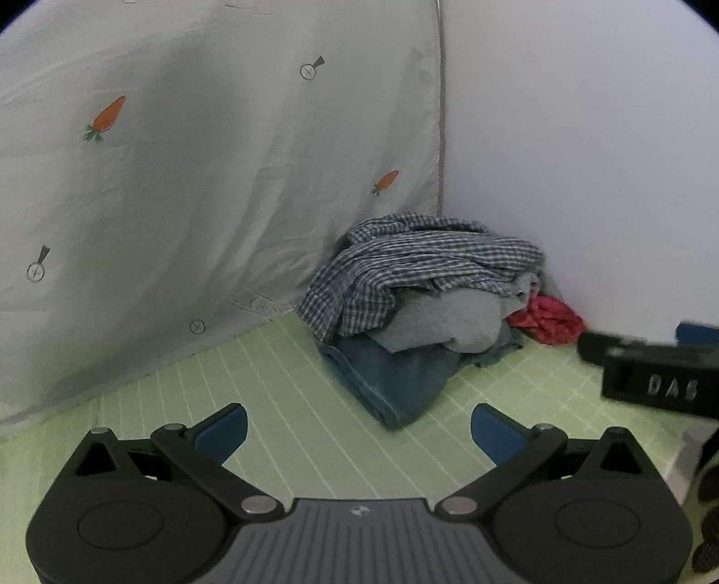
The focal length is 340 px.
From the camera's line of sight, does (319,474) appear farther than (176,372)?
No

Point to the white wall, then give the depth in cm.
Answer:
(587, 155), 36.3 cm

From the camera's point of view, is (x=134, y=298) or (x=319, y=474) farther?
(x=134, y=298)

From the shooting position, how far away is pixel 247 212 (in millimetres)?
501

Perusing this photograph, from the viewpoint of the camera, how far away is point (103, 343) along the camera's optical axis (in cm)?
41.9

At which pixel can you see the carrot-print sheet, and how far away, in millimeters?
[201,177], 437 millimeters

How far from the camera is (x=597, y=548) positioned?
0.112ft

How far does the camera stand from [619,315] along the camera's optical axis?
385 millimetres

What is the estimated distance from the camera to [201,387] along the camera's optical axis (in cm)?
43.4

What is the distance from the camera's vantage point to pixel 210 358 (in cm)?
47.7

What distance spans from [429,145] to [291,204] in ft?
0.932

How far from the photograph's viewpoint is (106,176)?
34.6cm

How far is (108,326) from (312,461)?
1.242 ft

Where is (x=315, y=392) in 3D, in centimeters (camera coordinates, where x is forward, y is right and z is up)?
(40.2, -5.5, -12.3)

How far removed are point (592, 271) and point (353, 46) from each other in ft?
1.674

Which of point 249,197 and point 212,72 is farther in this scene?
point 249,197

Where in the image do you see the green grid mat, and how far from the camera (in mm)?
(278, 396), 400 mm

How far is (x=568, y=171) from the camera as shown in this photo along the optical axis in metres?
0.400

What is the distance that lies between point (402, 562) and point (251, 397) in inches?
15.65

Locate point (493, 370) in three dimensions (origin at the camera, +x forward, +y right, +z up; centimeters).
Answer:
(41.1, 17.6, -10.0)
